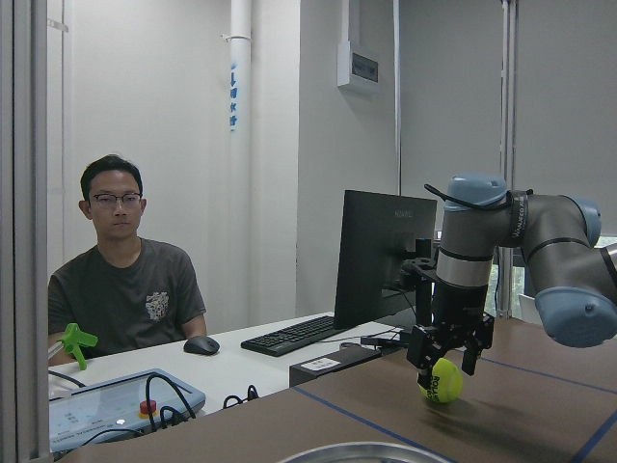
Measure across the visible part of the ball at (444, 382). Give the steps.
Actual size ≈ 6.4 cm
Edge pixels: (431, 400), (456, 367)
Size in the image = sqrt((456 - 431)^2 + (400 - 367)^2) = 41 px
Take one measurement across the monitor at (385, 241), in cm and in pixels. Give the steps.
Actual size ≈ 31.7 cm
Edge pixels: (379, 318), (390, 195)
Size in the image = sqrt((390 - 379)^2 + (318 - 195)^2) = 123 px
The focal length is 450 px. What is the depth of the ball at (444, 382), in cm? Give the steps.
Depth = focal length * actual size / size in the image = 450 * 6.4 / 41 = 70.2 cm
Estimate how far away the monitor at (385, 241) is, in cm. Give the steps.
Depth = focal length * actual size / size in the image = 450 * 31.7 / 123 = 116.0 cm
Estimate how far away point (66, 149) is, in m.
2.115
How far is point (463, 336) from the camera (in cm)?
65.3
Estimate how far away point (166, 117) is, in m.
2.422
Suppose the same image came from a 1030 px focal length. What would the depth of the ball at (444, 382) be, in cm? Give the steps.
Depth = focal length * actual size / size in the image = 1030 * 6.4 / 41 = 160.8 cm
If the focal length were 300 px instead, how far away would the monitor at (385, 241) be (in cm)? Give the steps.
Depth = focal length * actual size / size in the image = 300 * 31.7 / 123 = 77.3 cm
